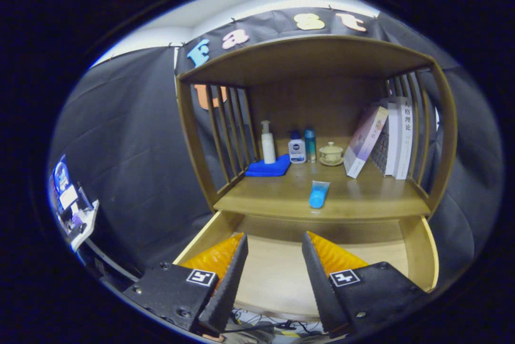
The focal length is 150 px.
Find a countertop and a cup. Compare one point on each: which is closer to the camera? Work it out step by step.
Countertop: pixel (374, 200), depth ≈ 29.0 cm
Cup: pixel (331, 154), depth ≈ 47.8 cm
Comparison: 29.0 < 47.8
Closer: countertop
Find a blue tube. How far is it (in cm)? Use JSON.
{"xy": [318, 194], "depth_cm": 31.0}
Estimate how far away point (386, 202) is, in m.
0.27
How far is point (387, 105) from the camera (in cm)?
28.6
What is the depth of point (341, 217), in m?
0.27
